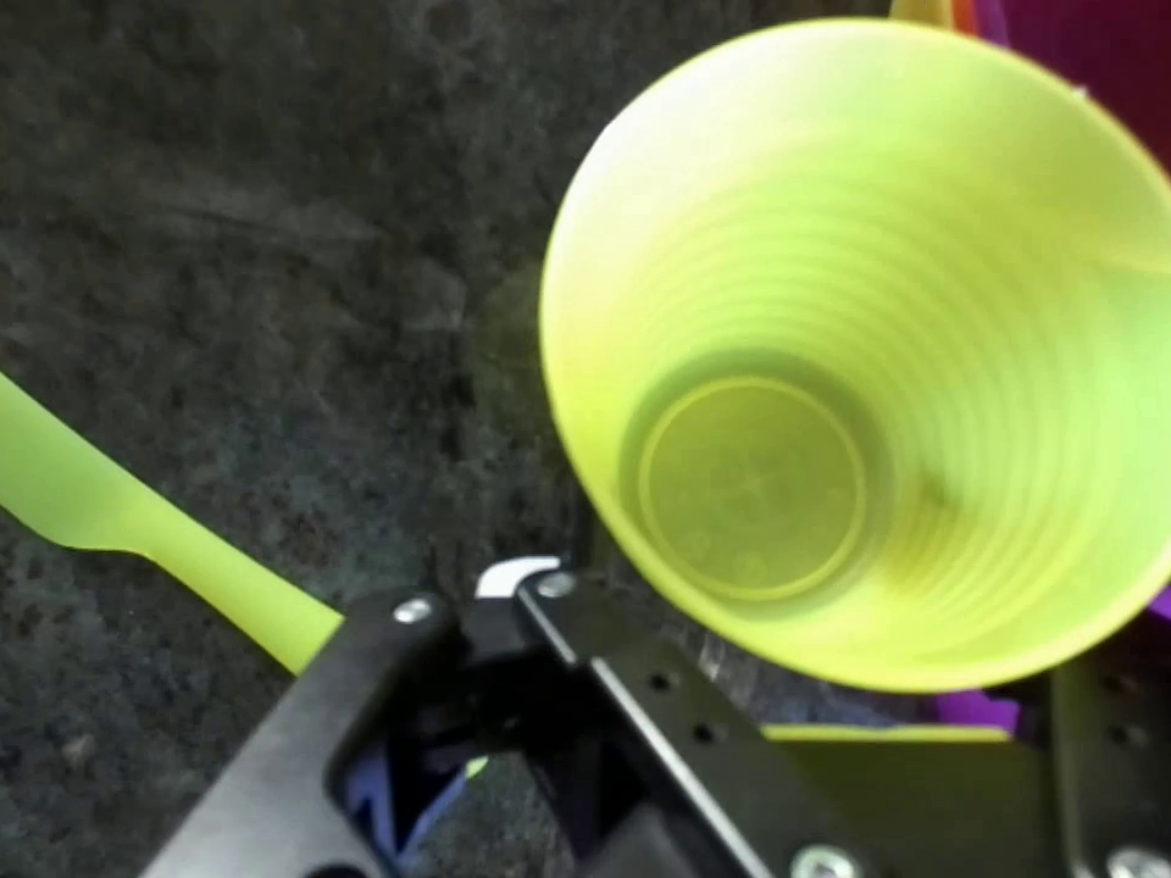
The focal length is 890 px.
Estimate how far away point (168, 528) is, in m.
0.198
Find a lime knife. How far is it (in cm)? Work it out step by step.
Position in the image: (81, 501)
Opposite edges: (26, 526), (88, 443)
Size in the image = √((88 − 26)² + (526 − 443)²) = 104 px
True size ≈ 2.2 cm
Distance from the camera = focal length × true size / size in the image = 890 × 2.2 / 104 = 18.8 cm
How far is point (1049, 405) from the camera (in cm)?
12.3
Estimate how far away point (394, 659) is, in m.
0.105
